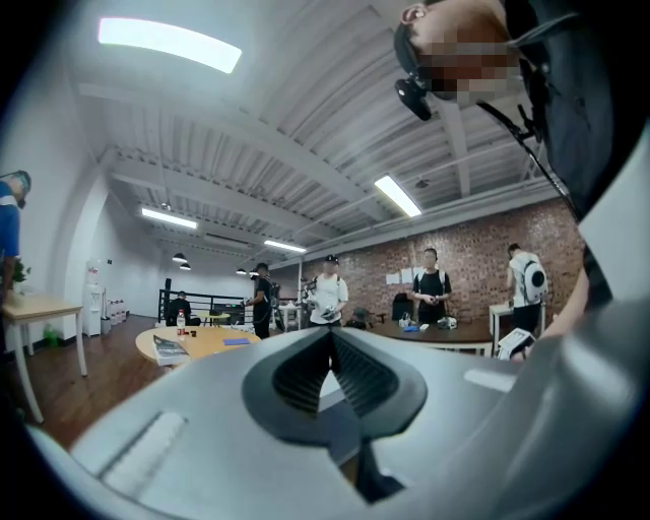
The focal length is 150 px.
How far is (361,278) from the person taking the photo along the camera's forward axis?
3.58 metres

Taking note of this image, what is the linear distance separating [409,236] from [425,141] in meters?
1.88

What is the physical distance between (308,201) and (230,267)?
130.82 inches

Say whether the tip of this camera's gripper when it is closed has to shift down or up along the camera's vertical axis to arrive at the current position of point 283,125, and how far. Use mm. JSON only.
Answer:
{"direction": "up", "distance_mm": 1450}

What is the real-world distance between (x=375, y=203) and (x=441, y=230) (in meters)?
1.37

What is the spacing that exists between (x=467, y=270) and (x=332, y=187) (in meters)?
2.61

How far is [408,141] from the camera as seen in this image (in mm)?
1507

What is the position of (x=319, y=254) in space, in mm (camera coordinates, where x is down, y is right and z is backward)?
(37, -212, -4773)

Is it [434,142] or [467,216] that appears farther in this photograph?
[467,216]

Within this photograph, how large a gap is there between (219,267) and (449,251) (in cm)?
576.3

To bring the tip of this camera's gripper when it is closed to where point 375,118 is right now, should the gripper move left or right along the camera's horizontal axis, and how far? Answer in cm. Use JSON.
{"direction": "right", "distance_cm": 51.1}

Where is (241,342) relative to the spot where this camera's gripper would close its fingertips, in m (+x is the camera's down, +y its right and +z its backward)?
(0.635, -0.659, -0.883)

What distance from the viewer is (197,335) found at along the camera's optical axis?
95.0 centimetres

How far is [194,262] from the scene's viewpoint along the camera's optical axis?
3.72 metres

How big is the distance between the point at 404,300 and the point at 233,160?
11.934ft

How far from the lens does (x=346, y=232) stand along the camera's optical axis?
13.930ft

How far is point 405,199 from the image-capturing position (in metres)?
1.77

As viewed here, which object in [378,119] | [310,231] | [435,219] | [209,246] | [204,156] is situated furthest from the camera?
[209,246]

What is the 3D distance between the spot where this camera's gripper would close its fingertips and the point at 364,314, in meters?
3.45

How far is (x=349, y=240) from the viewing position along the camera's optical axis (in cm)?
392.4

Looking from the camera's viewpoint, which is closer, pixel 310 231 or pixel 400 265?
pixel 400 265

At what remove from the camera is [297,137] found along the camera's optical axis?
153.0 centimetres

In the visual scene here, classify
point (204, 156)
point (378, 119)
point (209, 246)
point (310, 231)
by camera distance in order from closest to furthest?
point (378, 119) → point (204, 156) → point (310, 231) → point (209, 246)

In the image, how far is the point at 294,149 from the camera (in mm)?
1535

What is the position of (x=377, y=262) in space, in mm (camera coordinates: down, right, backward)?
(211, 1152, -3363)

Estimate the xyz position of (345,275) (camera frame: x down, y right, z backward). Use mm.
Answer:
(584, 507, -3921)

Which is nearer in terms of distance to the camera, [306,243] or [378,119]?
[378,119]
